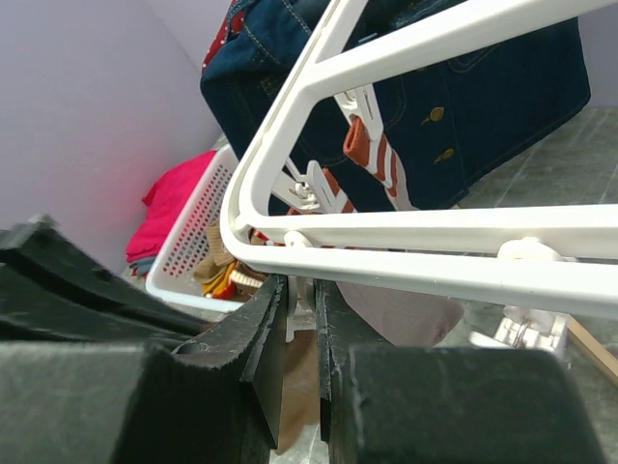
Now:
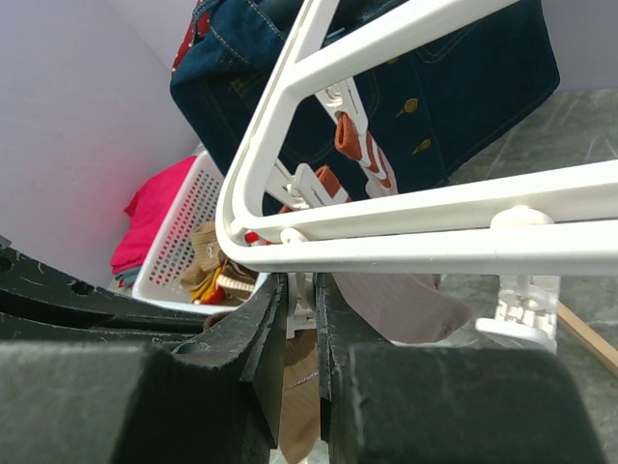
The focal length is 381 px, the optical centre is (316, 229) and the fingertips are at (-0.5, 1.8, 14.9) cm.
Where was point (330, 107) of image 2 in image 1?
[346, 110]
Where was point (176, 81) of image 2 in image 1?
[206, 77]
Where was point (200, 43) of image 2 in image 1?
[233, 41]
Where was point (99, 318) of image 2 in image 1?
[114, 305]
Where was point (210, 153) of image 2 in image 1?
[234, 149]
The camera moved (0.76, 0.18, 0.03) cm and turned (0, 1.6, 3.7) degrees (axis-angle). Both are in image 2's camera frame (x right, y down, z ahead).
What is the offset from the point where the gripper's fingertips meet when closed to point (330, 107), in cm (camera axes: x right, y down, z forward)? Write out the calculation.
Match in image 1: (346, 110)
Lens distortion: small
Without the rotation = (346, 110) rotated by (0, -1.6, -3.7) degrees = (328, 109)
Parallax in x = 328 - 330 = -2 px, too small to triangulate
Depth by eye: about 23.6 cm
Right of the camera = (x - centre x) * depth / focal length = (330 - 316) * 23.6 / 381 = 0.9 cm
Down from the camera = (y - centre y) * depth / focal length = (107 - 229) * 23.6 / 381 = -7.6 cm
From the fingertips = (right, down, depth) - fingertips = (0.9, -7.6, 23.6) - (-0.5, 1.8, 14.9) = (1.4, -9.4, 8.7) cm
Would the fingertips close on that exact spot? no
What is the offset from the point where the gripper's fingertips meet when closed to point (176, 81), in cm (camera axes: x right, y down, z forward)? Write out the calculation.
Match in image 1: (206, 77)
Lens distortion: small
Without the rotation = (206, 77) rotated by (0, -1.6, -3.7) degrees = (185, 83)
Parallax in x = 185 - 176 = 9 px, too small to triangulate
Depth by eye: about 32.6 cm
Right of the camera: about -12.1 cm
Down from the camera: about -12.8 cm
From the fingertips = (right, down, depth) - fingertips = (-12.1, -12.8, 32.6) - (-0.5, 1.8, 14.9) = (-11.6, -14.6, 17.7) cm
Would the fingertips close on that exact spot? no
